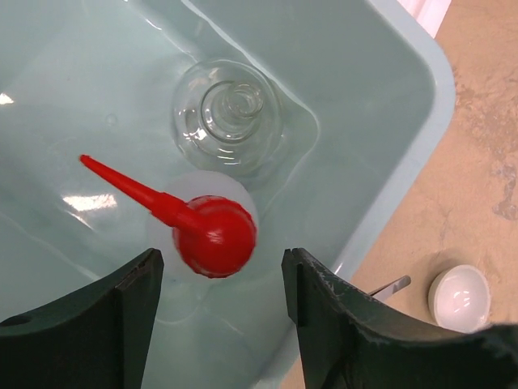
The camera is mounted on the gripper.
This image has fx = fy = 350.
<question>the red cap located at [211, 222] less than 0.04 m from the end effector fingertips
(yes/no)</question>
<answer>Yes</answer>
